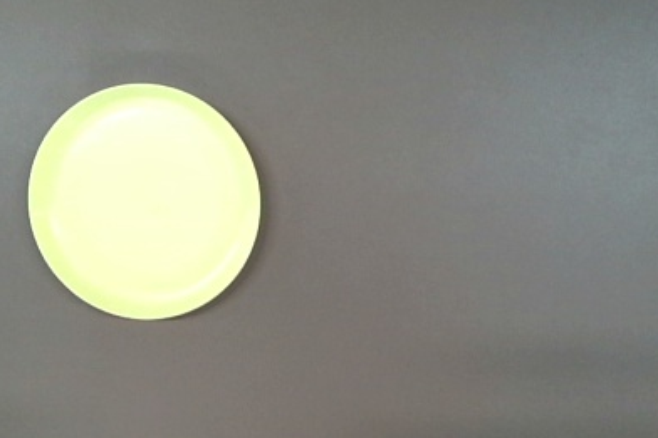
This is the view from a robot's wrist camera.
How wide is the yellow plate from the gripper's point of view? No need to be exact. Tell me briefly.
About 187 mm.
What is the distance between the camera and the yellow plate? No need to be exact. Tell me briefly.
526 mm, roughly.
